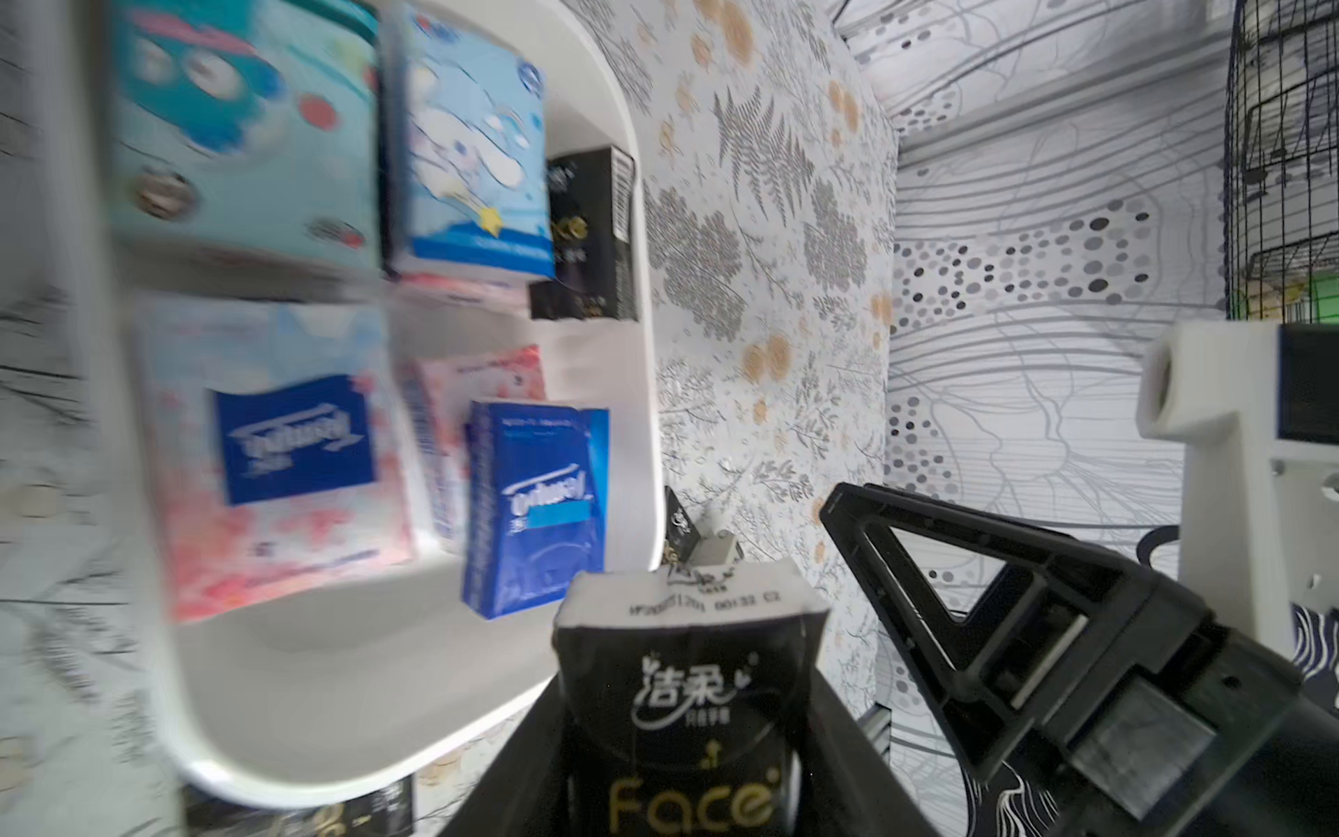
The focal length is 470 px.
Prompt: I'd like the distance from the camera to the white storage box at (644, 406). Round it.
Response: 22 centimetres

Prompt: Tell me which of the black Face tissue packet at (688, 689) and the blue Tempo packet at (537, 499) is more distant from the lens.
Response: the blue Tempo packet

Prompt: Let's figure out how wide the blue Tempo packet at (537, 499) is. Round it.
Response: 5 centimetres

Prompt: distance from the white storage box at (644, 406) to the black Face tissue packet at (688, 689)? Round it.
Response: 16 centimetres

